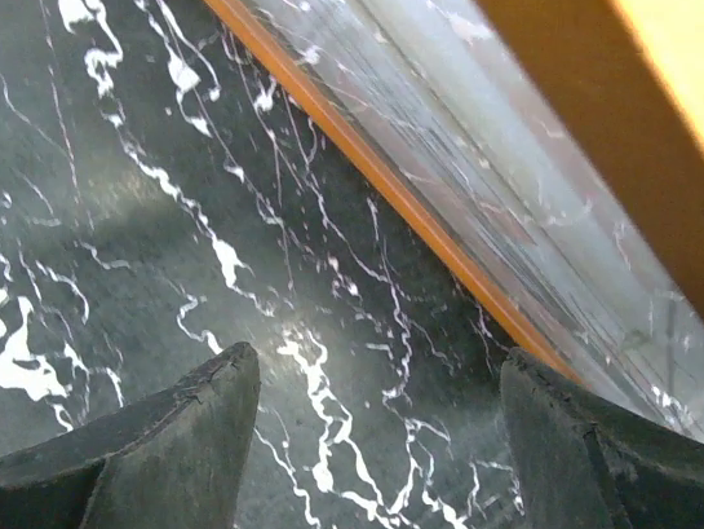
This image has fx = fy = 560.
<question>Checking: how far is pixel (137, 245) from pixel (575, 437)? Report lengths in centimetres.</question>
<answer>about 29.2 cm</answer>
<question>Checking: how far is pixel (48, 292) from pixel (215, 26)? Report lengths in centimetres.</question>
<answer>about 17.8 cm</answer>
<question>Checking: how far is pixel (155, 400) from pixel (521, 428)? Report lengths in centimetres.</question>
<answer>about 7.7 cm</answer>
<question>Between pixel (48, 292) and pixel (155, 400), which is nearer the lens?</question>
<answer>pixel (155, 400)</answer>
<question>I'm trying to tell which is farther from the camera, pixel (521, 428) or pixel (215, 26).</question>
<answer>pixel (215, 26)</answer>
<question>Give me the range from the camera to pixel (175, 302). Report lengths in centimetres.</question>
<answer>about 33.8 cm</answer>
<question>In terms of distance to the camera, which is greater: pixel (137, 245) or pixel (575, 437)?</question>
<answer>pixel (137, 245)</answer>
